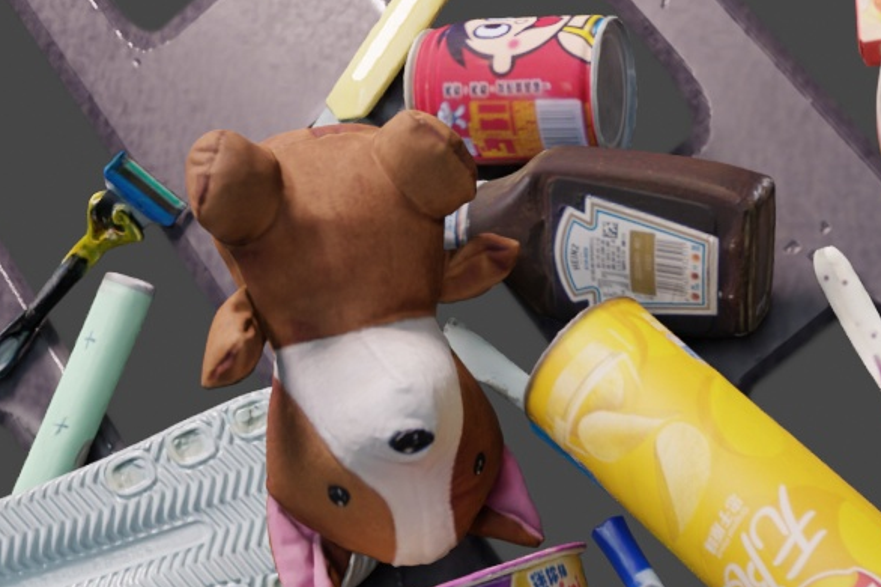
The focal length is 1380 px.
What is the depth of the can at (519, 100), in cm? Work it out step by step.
Edge pixels: (404, 96), (635, 87)
Real size ~ 10.7 cm
Size in pixels = sqrt((635 - 404)**2 + (96 - 87)**2) = 231 px
Distance from the camera = focal length * real size / size in pixels = 1380 * 10.7 / 231 = 63.9 cm
